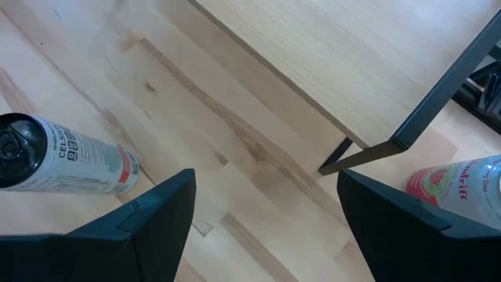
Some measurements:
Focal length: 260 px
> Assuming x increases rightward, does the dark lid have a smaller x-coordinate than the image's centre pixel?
yes
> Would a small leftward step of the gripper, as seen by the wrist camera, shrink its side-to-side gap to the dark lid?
yes
